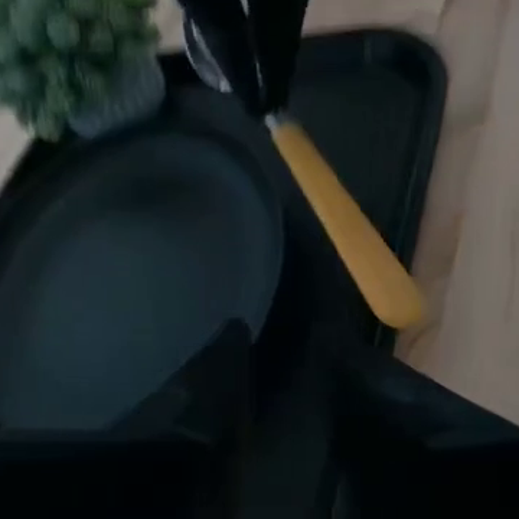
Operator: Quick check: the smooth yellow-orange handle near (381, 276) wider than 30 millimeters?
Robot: No
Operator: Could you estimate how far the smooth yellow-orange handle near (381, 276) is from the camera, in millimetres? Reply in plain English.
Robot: Its depth is about 177 millimeters.
